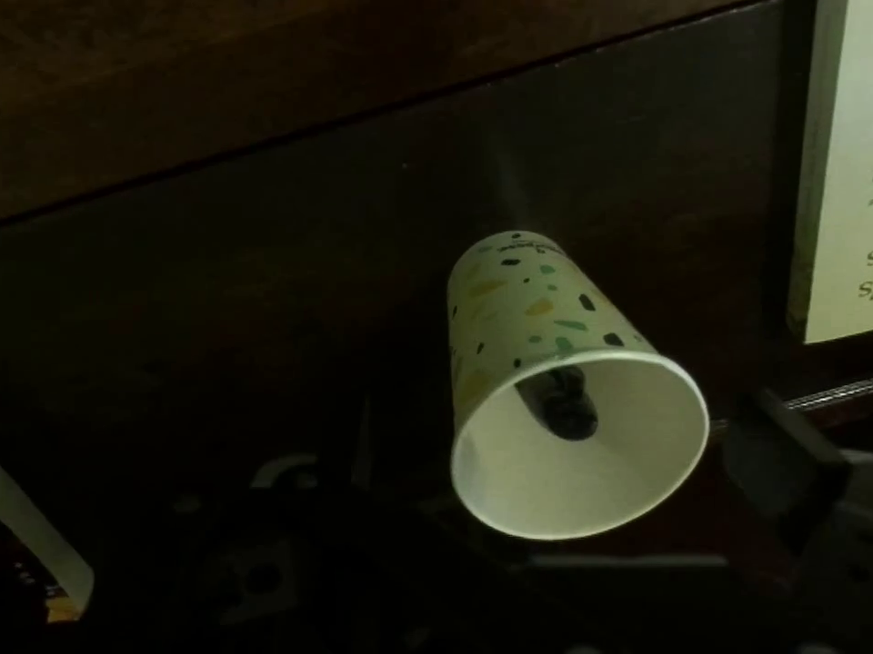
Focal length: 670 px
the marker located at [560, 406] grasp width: 1.6 centimetres.
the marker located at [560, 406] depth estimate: 19.3 centimetres.
